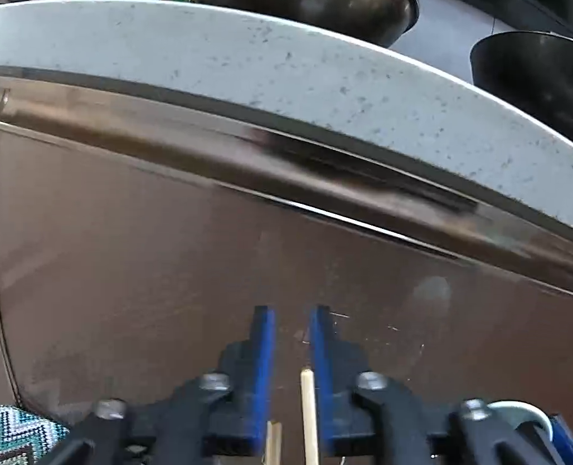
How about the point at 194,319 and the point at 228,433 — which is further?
the point at 194,319

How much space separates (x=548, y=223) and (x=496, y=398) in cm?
13.1

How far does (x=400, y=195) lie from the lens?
153 mm

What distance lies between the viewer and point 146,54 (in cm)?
13.7

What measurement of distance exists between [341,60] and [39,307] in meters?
0.249

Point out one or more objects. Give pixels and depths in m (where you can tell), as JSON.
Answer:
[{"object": "zigzag cloth", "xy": [2, 453]}, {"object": "speckled white countertop", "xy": [297, 74], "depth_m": 0.137}]

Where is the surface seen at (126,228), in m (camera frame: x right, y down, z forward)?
(-0.086, -0.002, 0.170)

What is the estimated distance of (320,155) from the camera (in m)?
0.150

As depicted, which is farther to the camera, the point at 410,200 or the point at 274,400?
the point at 274,400

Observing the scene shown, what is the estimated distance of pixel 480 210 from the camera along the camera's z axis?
0.498 feet

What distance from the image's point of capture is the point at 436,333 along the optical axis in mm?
176

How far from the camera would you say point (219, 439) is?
6.6 centimetres

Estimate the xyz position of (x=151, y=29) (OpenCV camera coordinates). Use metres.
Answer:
(-0.065, -0.097, 0.134)

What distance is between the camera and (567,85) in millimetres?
282

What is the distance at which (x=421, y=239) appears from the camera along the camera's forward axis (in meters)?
0.160

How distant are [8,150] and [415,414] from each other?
0.251 metres

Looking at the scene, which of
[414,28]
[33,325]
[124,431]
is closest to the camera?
[124,431]

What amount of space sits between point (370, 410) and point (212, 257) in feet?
0.385
